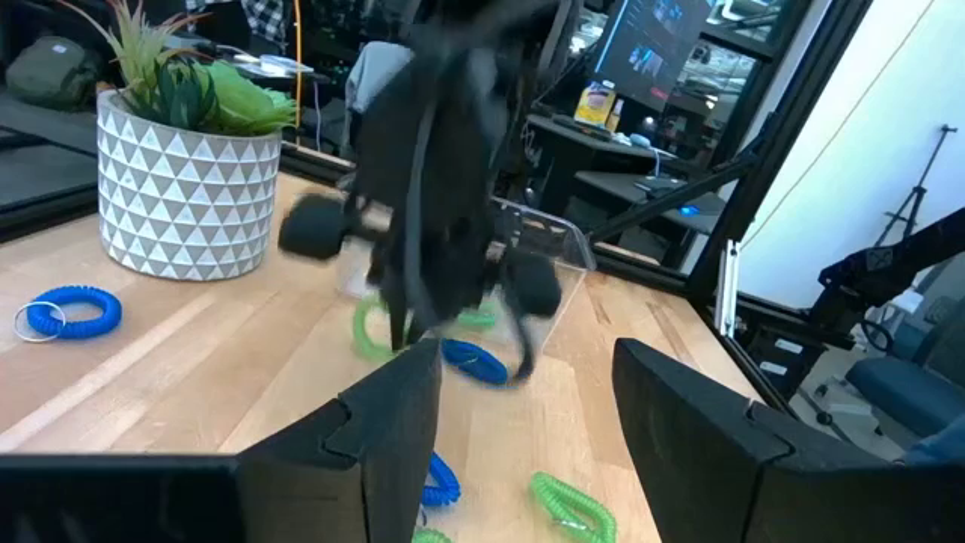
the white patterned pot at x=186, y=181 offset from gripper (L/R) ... 238 millimetres to the left
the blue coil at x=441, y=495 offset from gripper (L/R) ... 37 millimetres to the left
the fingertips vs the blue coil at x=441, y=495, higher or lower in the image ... higher
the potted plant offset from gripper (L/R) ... 230 millimetres to the left
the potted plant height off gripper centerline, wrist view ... 42 millimetres up
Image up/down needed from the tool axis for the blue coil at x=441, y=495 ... down
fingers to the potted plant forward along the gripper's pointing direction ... 280 millimetres
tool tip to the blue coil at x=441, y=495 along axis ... 122 millimetres
